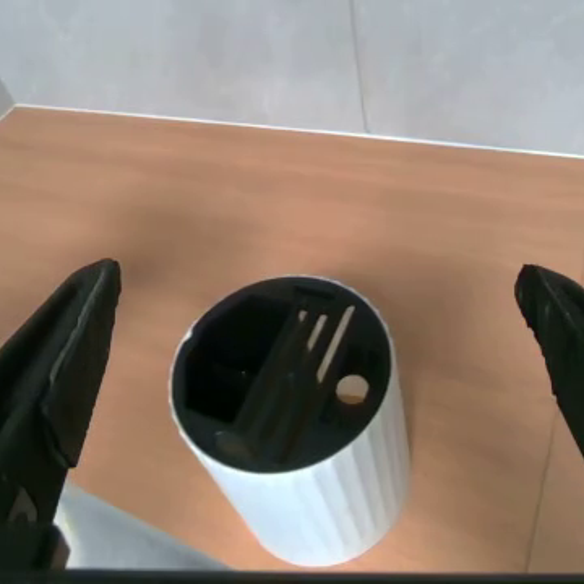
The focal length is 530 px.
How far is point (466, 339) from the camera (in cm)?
55.7
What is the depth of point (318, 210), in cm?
73.9
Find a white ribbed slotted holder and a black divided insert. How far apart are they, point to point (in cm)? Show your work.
White ribbed slotted holder: pixel (320, 510), depth ≈ 33.8 cm
Black divided insert: pixel (279, 380), depth ≈ 33.4 cm
Difference in the image plane ≈ 8.8 cm
Depth difference = 33.8 - 33.4 = 0.4 cm
Straight-line distance = sqrt(difference in the image plane^2 + depth difference^2) = sqrt(8.8^2 + 0.4^2) = 8.8 cm
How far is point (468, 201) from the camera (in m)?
0.685
